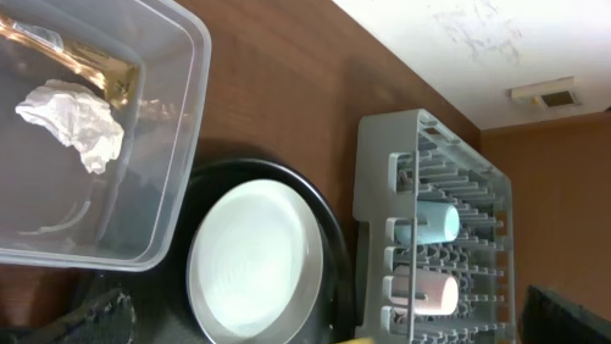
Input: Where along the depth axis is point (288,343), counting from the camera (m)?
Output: Close to 0.478 meters.
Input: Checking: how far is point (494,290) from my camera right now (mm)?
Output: 826 millimeters.
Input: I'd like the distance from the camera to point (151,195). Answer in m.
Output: The camera is 0.292 meters from point (151,195).
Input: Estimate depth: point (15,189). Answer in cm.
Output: Maybe 29.2 centimeters.
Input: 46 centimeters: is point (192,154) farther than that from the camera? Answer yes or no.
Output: No.
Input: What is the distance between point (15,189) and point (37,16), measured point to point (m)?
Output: The distance is about 0.124 meters.
